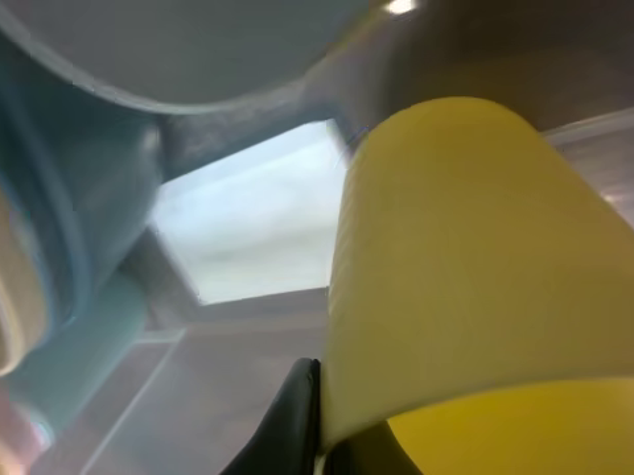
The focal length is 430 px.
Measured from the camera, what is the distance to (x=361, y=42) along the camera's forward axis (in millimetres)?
134

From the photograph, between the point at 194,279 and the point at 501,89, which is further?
the point at 194,279

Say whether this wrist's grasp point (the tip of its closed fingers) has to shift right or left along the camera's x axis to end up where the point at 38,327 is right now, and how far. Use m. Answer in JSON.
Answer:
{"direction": "left", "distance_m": 0.086}

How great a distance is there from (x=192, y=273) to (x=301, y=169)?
0.11 metres

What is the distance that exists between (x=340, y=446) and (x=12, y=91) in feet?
0.35

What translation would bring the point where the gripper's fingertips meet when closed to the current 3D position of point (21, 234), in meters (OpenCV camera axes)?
(-0.076, -0.035, 0.014)

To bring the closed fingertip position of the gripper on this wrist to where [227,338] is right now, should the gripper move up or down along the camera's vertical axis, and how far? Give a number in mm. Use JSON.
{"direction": "down", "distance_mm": 30}

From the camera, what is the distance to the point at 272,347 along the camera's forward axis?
0.847ft

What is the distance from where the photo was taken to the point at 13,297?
115mm

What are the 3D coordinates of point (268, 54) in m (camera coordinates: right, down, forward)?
(-0.017, -0.064, 0.149)

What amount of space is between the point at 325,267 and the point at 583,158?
0.11 m

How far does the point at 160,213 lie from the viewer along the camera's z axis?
0.22m

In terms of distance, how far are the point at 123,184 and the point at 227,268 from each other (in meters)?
0.09

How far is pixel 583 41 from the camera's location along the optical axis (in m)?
0.11

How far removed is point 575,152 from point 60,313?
16.9 centimetres

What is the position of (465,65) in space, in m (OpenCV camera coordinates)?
(0.044, -0.051, 0.126)

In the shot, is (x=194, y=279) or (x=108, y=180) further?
(x=194, y=279)

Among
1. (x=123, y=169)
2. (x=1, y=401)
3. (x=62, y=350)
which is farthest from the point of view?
(x=62, y=350)

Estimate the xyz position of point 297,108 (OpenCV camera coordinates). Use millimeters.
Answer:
(-7, -47, 158)

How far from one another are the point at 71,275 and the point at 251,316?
125mm

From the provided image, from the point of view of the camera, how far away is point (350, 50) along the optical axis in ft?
0.45

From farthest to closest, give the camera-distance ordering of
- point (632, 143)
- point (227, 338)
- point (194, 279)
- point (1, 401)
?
point (227, 338)
point (194, 279)
point (1, 401)
point (632, 143)

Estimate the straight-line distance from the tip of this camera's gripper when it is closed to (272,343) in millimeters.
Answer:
165

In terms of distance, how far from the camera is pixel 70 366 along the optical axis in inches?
8.61

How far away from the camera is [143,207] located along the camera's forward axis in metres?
0.17

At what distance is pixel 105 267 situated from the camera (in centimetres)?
15.5

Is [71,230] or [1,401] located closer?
[71,230]
